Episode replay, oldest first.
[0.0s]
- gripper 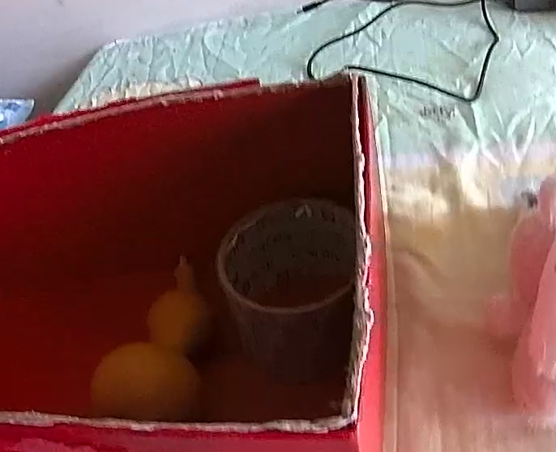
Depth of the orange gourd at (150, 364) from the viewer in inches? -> The camera is 11.0 inches from the orange gourd at (150, 364).
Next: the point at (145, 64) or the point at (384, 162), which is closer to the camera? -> The point at (384, 162) sits closer.
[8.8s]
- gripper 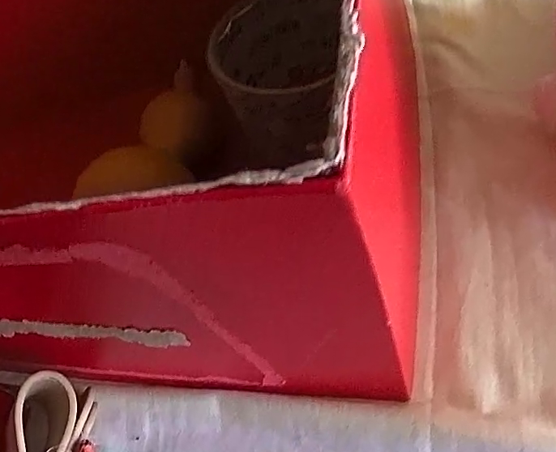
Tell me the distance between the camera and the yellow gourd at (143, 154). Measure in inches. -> Close to 9.8 inches.
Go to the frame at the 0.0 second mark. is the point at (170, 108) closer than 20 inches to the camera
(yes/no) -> yes
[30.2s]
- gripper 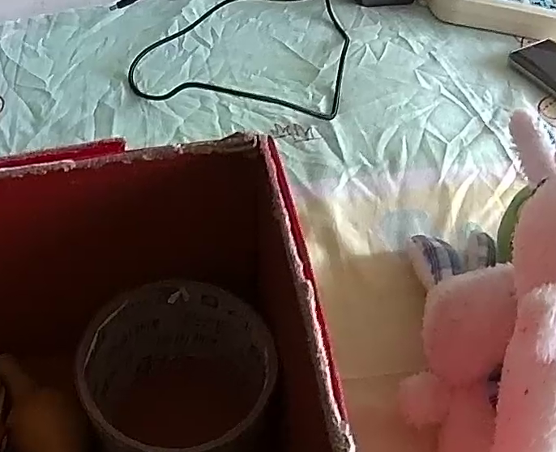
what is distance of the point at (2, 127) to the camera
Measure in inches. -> The depth is 17.0 inches.
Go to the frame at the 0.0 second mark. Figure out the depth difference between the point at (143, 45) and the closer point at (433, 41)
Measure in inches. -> Roughly 5.4 inches farther from the camera.
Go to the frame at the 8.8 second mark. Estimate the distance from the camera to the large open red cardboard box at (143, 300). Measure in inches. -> Close to 6.7 inches.
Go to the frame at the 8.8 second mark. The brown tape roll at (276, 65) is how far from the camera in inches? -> Somewhere near 12.2 inches.
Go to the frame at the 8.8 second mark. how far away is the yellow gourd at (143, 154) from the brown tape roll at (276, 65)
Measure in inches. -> Straight line: 3.9 inches.
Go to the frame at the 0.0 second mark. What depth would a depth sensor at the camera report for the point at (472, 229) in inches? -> It's about 15.0 inches away.
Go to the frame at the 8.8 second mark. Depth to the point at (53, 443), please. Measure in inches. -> Somewhere near 8.4 inches.
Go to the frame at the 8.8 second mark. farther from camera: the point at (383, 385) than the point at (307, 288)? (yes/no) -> yes
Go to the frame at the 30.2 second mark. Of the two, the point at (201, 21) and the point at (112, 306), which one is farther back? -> My answer is the point at (201, 21).
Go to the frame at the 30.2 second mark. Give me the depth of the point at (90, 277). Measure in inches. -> The point at (90, 277) sits about 10.0 inches away.
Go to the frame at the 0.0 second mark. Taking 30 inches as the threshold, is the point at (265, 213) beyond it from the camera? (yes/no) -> no
